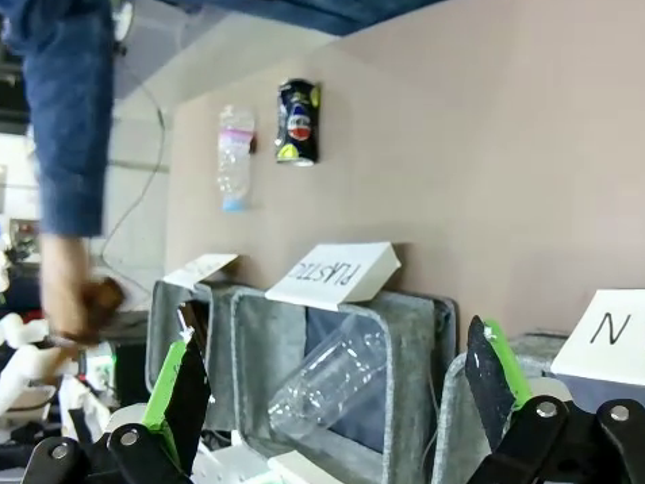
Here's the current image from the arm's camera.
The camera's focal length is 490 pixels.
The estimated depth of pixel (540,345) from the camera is 384 mm.
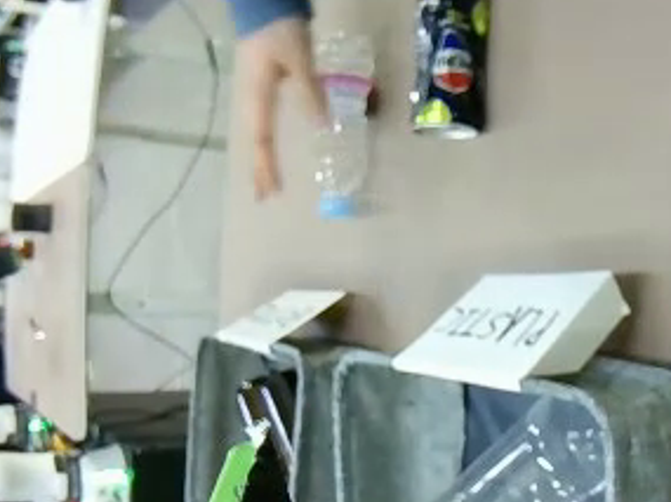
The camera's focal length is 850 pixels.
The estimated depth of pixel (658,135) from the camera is 501 mm.
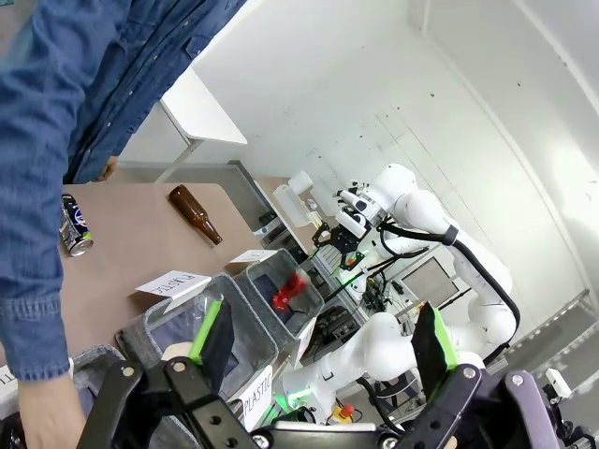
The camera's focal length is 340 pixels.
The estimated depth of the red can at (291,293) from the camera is 978 mm.
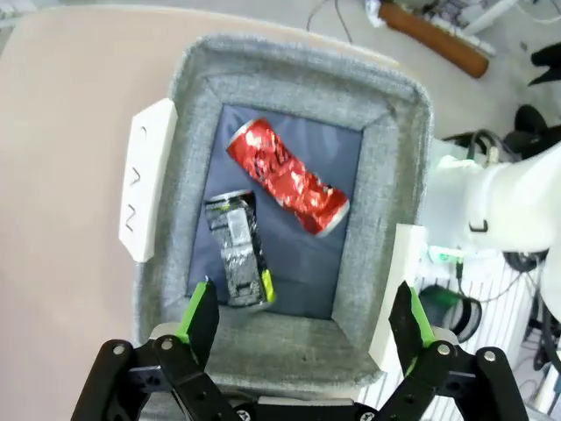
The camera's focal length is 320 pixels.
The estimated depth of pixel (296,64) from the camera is 259 mm.
